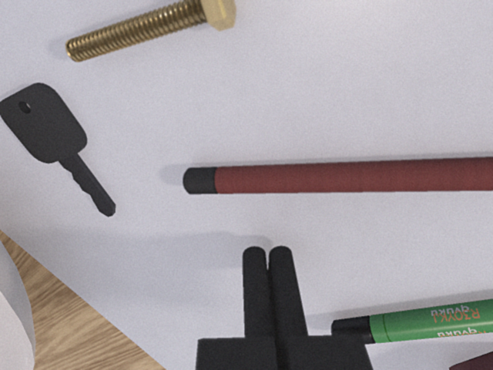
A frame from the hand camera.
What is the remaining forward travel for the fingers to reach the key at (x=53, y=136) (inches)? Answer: Approx. 0.8 inches.
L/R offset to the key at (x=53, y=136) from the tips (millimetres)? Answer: Approximately 67 millimetres to the left.
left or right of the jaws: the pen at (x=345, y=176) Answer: Right!
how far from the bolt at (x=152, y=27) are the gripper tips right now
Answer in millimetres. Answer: Distance is 76 millimetres.
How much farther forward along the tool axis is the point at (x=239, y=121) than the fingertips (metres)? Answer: About 0.007 metres, forward only.
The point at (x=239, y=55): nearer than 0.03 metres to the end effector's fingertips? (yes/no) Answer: no
